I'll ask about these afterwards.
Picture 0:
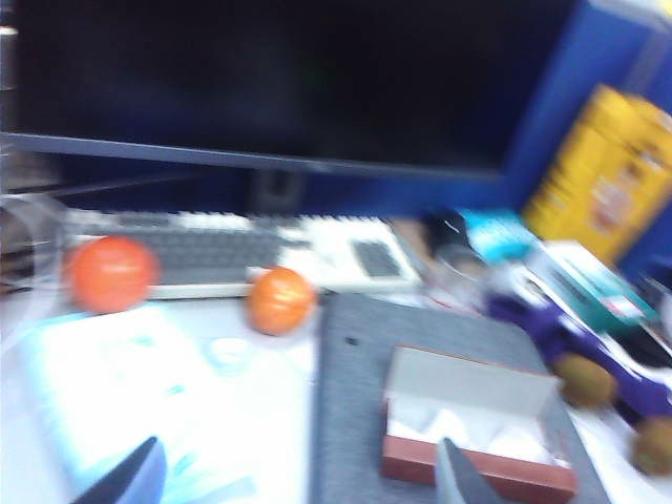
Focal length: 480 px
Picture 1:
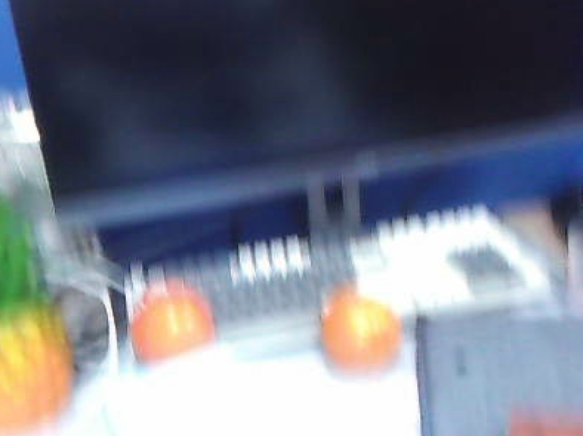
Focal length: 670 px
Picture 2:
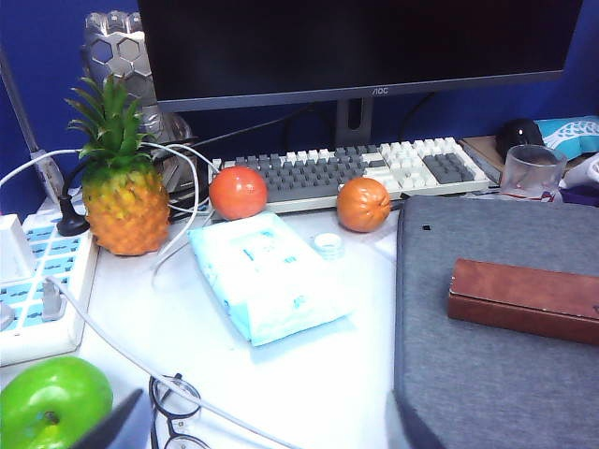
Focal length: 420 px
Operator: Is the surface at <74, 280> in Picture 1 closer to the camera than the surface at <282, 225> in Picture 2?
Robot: no
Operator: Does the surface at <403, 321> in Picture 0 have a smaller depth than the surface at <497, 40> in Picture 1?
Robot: yes
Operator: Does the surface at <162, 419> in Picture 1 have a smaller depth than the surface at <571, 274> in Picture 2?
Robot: no
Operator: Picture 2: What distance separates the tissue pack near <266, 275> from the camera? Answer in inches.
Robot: about 18.1 inches
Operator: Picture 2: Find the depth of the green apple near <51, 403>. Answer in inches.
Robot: about 12.3 inches
